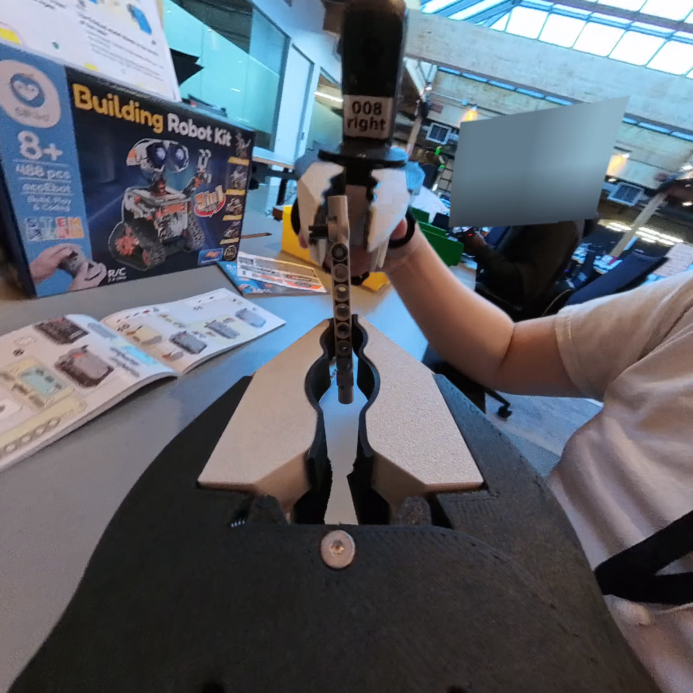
Give me the direct distance from the spot at (x=138, y=281) to the spot at (x=38, y=351). (Unit: millimeters) Just the number.
Answer:
196
Which one is closer up, the spot at (x=553, y=267) or the spot at (x=169, y=292)?
Answer:
spot at (x=169, y=292)
Quick one: depth of the spot at (x=264, y=267) in millimeters? Just the number.
Answer:
589
Which sits in front relative to the camera, the spot at (x=38, y=351) or the spot at (x=648, y=571)?
Answer:
spot at (x=648, y=571)
How far does the camera sit from the spot at (x=290, y=30) in millimeters? Just the number.
Answer:
4999
dist the spot at (x=553, y=267) to the spot at (x=290, y=30) in millimeters? Just the number.
Answer:
6738
How far is the spot at (x=138, y=281) from where the picture was taken in millimeters? Just the number.
Answer:
419
